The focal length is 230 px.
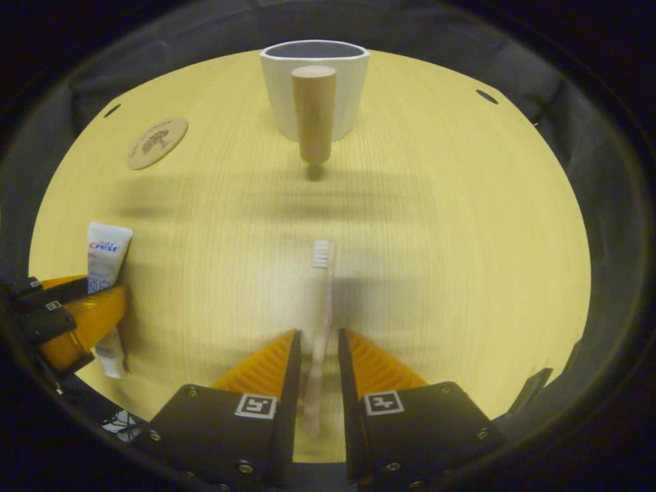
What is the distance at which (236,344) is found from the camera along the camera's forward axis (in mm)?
143

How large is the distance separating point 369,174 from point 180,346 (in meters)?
0.231

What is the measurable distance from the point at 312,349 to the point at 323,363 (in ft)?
0.047

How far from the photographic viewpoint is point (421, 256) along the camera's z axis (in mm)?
169

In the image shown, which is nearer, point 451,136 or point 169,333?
point 169,333

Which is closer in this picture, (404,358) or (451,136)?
(404,358)

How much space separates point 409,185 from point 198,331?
0.224 metres

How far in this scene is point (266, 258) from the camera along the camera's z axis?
0.529ft

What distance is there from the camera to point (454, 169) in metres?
0.196

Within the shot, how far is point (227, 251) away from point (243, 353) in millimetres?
90

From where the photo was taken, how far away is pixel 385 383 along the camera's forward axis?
0.079 metres

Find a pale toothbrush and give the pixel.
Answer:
[322,333]

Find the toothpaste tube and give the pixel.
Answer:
[105, 253]

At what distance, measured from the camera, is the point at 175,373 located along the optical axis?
0.130 metres

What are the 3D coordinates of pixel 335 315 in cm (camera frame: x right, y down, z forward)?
(0.6, 5.5, 15.4)

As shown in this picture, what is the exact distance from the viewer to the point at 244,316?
0.490 ft

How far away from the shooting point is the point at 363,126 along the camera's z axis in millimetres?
201

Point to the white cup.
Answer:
(279, 96)

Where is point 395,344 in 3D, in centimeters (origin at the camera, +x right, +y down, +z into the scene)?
(5.3, 8.3, 15.0)
